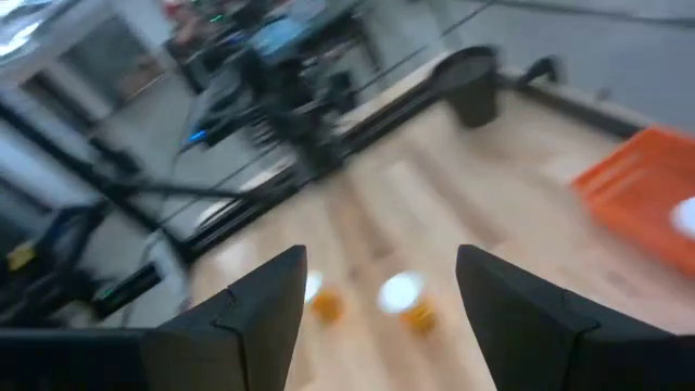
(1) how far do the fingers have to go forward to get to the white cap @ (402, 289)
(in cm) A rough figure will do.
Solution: Around 23 centimeters.
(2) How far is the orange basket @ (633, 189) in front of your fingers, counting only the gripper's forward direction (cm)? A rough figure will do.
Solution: Around 27 centimeters.
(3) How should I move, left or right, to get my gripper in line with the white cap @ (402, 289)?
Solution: Right.
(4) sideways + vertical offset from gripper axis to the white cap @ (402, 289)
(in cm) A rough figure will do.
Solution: Right: 5 centimeters; down: 17 centimeters.
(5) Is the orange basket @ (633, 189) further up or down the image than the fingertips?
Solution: Up.
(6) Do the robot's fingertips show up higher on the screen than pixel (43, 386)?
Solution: Yes.
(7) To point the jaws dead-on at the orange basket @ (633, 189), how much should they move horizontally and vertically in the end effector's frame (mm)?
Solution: Right: 307 millimeters; down: 73 millimeters.
